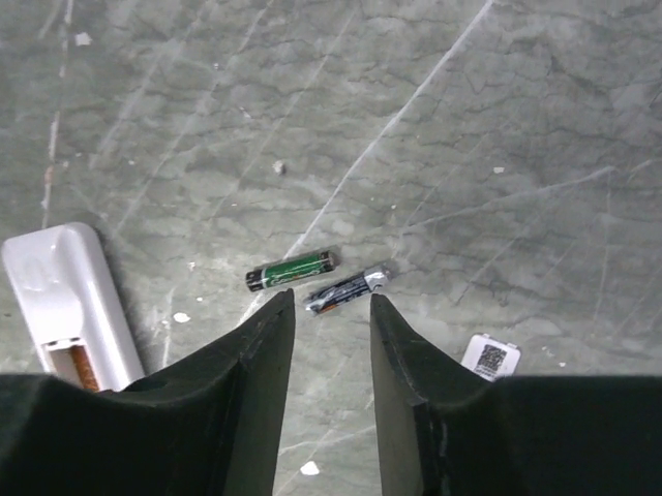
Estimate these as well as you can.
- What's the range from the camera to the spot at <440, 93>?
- It's roughly 190 millimeters from the lens.
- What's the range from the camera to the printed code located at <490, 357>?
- It's roughly 208 millimeters from the lens.
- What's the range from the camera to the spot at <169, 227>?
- It's roughly 226 millimeters from the lens.
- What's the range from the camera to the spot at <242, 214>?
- It's roughly 218 millimeters from the lens.
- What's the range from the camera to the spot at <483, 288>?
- It's roughly 204 millimeters from the lens.
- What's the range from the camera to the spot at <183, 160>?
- It's roughly 218 millimeters from the lens.
